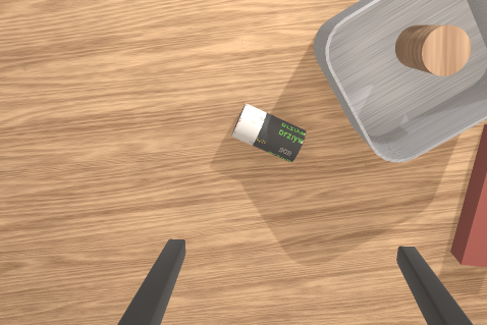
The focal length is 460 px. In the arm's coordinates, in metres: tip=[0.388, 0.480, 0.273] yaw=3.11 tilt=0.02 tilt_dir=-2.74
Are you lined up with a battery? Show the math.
Battery: at (269, 132)
Going straight down, the gripper lands at: (275, 119)
Gap right in the image: about -0.005 m
Gap up in the image: about -0.010 m
Image right, in the arm's axes = (cos(yaw), sin(yaw)) = (cos(3.11), sin(3.11)) = (-1.000, 0.032)
Image up, in the arm's axes = (-sin(yaw), cos(yaw)) = (-0.032, -1.000)
Move = gap right * image right + gap up * image up = -0.005 * (-1.000, 0.032) + (-0.010) * (-0.032, -1.000) = (0.005, 0.010) m
Target = tip + move = (0.388, 0.480) + (0.005, 0.010) = (0.393, 0.490) m
Distance to move = sqrt(0.005^2 + 0.010^2) = 0.011 m
Lined up (within 0.02 m)? 0.011 < 0.02, so yes
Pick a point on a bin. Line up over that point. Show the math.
Bin: at (419, 98)
Going straight down, the gripper lands at: (275, 119)
Gap right in the image: about 0.135 m
Gap up in the image: about 0.021 m
Image right, in the arm's axes = (cos(yaw), sin(yaw)) = (cos(3.11), sin(3.11)) = (-1.000, 0.032)
Image up, in the arm's axes = (-sin(yaw), cos(yaw)) = (-0.032, -1.000)
Move = gap right * image right + gap up * image up = 0.135 * (-1.000, 0.032) + 0.021 * (-0.032, -1.000) = (-0.136, -0.017) m
Target = tip + move = (0.388, 0.480) + (-0.136, -0.017) = (0.252, 0.463) m
Distance to move = sqrt((-0.136)^2 + (-0.017)^2) = 0.137 m
Lined up already (within 0.02 m)? 0.137 >= 0.02, so no
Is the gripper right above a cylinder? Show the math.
Cylinder: at (433, 49)
Going straight down, the gripper lands at: (275, 119)
Gap right in the image: about 0.115 m
Gap up in the image: about 0.068 m
Image right, in the arm's axes = (cos(yaw), sin(yaw)) = (cos(3.11), sin(3.11)) = (-1.000, 0.032)
Image up, in the arm's axes = (-sin(yaw), cos(yaw)) = (-0.032, -1.000)
Move = gap right * image right + gap up * image up = 0.115 * (-1.000, 0.032) + 0.068 * (-0.032, -1.000) = (-0.117, -0.064) m
Target = tip + move = (0.388, 0.480) + (-0.117, -0.064) = (0.271, 0.416) m
Distance to move = sqrt((-0.117)^2 + (-0.064)^2) = 0.133 m
Lined up (within 0.02 m)? 0.133 >= 0.02, so no
